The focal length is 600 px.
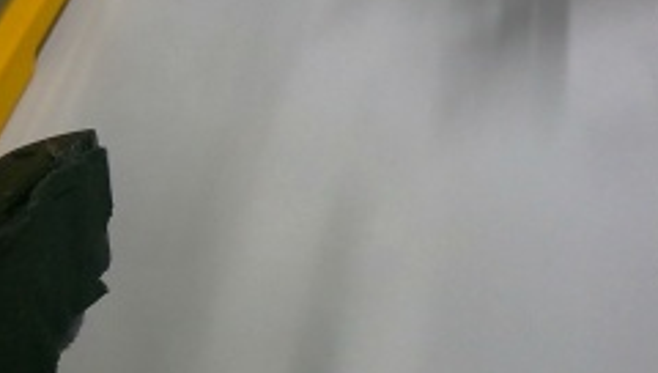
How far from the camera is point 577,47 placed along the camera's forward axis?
32.4 centimetres

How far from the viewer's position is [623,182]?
28.8cm

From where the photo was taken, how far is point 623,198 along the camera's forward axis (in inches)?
11.20

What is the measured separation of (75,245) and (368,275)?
0.190m

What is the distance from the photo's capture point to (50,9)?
0.301 metres

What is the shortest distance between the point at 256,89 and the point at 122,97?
0.067 meters

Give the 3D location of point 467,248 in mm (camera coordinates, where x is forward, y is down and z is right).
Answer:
(270, 27, 62)

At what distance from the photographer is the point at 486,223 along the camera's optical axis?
0.904ft

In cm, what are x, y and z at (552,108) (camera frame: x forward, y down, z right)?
(30.6, -4.1, 11.6)

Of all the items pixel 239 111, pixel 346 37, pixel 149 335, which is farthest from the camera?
pixel 346 37

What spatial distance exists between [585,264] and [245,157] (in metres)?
0.163

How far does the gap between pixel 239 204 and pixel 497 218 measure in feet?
0.390

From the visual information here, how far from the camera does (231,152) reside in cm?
28.6

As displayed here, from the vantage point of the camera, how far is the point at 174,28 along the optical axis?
0.318m

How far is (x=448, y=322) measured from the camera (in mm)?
255

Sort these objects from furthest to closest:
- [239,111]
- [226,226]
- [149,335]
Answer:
[239,111]
[226,226]
[149,335]

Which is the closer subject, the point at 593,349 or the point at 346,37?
the point at 593,349

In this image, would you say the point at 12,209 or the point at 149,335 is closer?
the point at 12,209

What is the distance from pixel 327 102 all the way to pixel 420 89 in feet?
0.163

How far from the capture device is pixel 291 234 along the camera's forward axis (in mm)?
269

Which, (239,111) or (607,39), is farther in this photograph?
(607,39)

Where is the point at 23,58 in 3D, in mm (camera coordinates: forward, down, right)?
(289, -63, -150)
